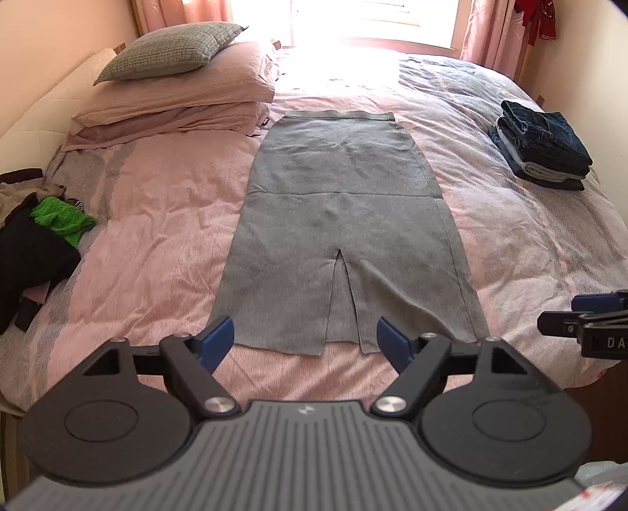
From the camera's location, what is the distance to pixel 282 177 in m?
0.657

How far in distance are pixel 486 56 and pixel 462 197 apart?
6.020 feet

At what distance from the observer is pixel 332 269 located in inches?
19.55

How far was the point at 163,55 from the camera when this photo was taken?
652 mm

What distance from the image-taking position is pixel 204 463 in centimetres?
4.2

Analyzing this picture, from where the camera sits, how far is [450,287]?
1.548 feet

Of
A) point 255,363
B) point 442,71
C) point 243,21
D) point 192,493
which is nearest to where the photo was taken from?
point 192,493

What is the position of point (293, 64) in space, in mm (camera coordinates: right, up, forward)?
(-57, 817, 1073)

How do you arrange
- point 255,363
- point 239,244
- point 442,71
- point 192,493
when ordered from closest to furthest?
1. point 192,493
2. point 255,363
3. point 239,244
4. point 442,71

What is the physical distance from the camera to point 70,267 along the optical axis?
50.3cm

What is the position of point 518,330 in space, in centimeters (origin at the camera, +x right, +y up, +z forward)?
(38.9, -14.0, 42.2)

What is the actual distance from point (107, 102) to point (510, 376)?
1.126m

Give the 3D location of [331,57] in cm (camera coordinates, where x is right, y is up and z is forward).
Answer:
(11.5, 89.5, 111.3)

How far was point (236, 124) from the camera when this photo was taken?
76.8cm

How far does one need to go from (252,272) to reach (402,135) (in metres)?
0.581

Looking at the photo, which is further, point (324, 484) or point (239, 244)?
point (239, 244)

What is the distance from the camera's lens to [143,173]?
0.707 m

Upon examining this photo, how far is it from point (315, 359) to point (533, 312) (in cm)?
43.7

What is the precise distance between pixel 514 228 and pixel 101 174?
1143mm

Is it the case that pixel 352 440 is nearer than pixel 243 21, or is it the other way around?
pixel 352 440

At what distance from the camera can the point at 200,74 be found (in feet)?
2.381

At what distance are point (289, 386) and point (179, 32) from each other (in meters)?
1.043

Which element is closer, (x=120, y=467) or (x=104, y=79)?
(x=120, y=467)
